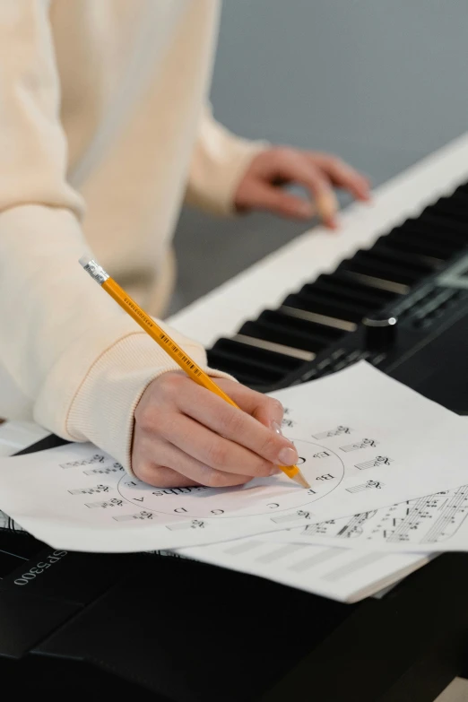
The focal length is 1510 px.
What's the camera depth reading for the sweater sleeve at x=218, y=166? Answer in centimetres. about 157.0 centimeters
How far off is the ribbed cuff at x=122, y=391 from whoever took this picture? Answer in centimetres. about 87.3 centimeters
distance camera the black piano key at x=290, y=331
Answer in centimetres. about 107.6 centimeters
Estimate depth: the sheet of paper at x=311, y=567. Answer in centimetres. about 74.4 centimeters
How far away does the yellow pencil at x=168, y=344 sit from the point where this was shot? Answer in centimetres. about 84.7 centimeters
